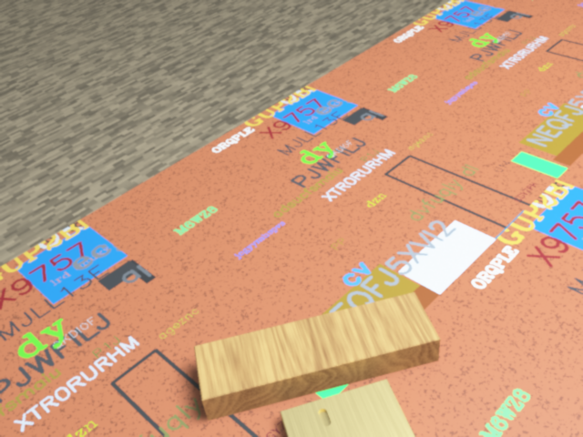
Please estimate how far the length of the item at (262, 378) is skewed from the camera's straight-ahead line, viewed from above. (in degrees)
around 81 deg

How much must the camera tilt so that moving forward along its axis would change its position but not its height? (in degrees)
around 39 deg

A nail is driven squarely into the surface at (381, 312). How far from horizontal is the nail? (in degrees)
around 90 deg

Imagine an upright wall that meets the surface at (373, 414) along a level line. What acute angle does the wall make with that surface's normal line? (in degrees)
around 0 deg

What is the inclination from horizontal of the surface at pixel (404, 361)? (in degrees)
around 90 deg

